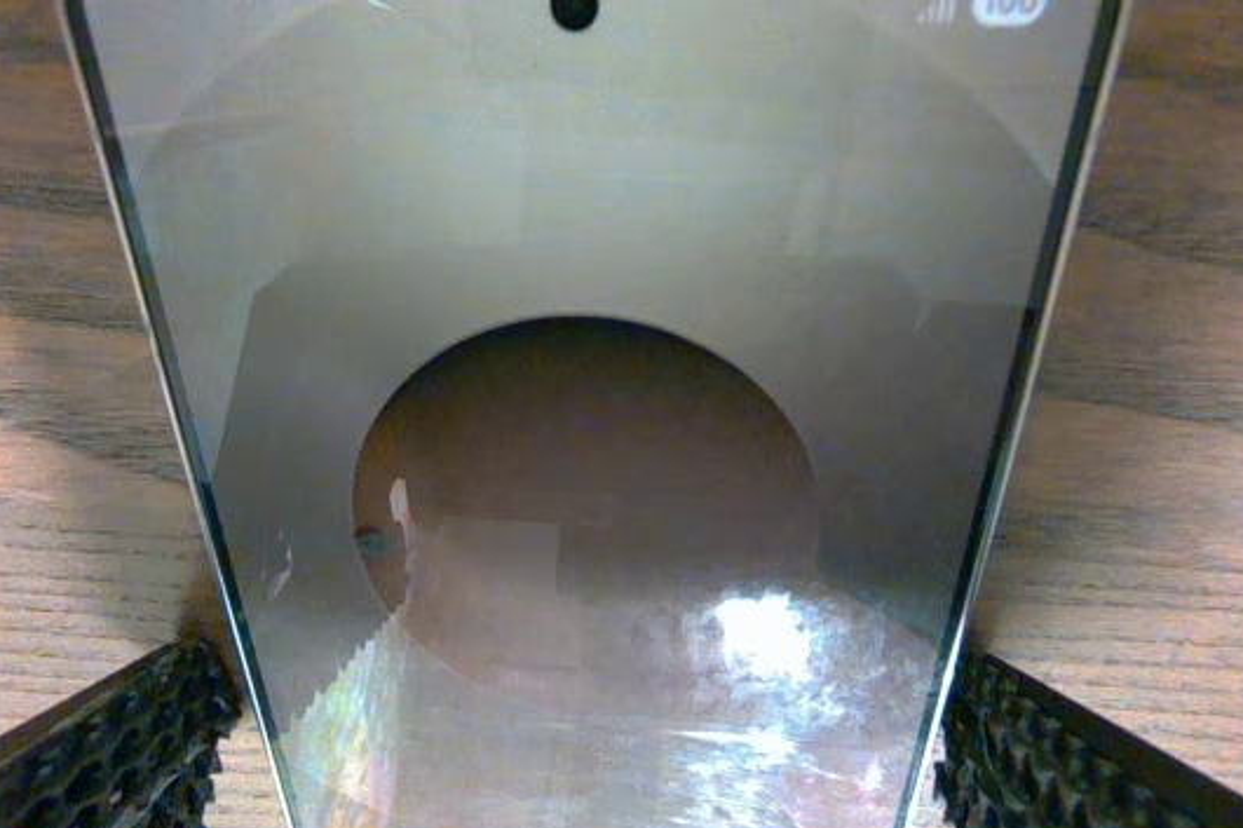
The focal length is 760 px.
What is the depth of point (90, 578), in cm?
9.0
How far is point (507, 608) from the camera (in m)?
0.086
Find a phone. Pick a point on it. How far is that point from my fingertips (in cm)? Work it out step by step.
Where the fingertips would meet: pixel (592, 693), depth ~ 9.5 cm
Phone: pixel (596, 266), depth ~ 6.5 cm
Ahead = object depth - fingertip depth = 6.5 - 9.5 = -3.0 cm
Right of the fingertips ~ 0.1 cm
Down from the fingertips ~ -4.7 cm
Total distance = sqrt(ahead**2 + right**2 + down**2) = sqrt((-3.0)**2 + 0.1**2 + (-4.7)**2) = 5.6 cm
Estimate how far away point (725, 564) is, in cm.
8.2
